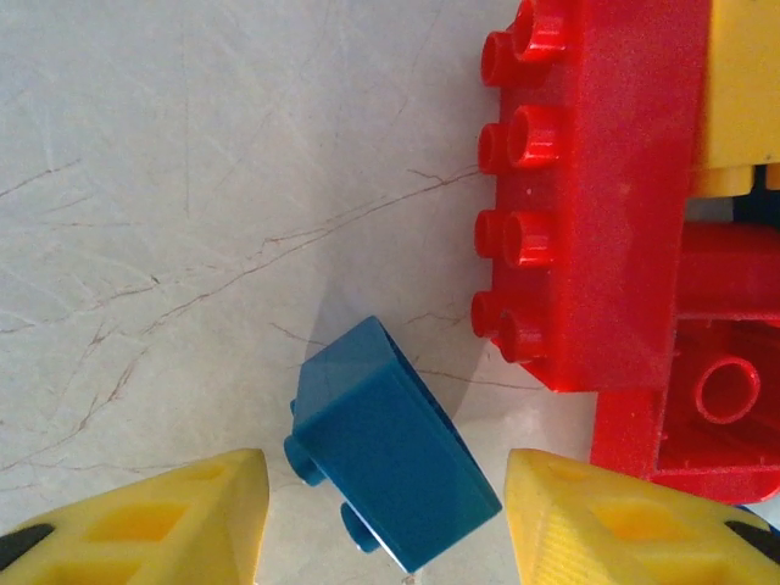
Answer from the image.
- To bring the long red brick at (597,195) toward the tilted blue brick at (390,463), should the gripper drag it leftward in the image?
A. no B. yes
- B
- If I drag the long red brick at (597,195) straight toward the tilted blue brick at (390,463), which way does it move in the image, right or left?
A. left B. right
- A
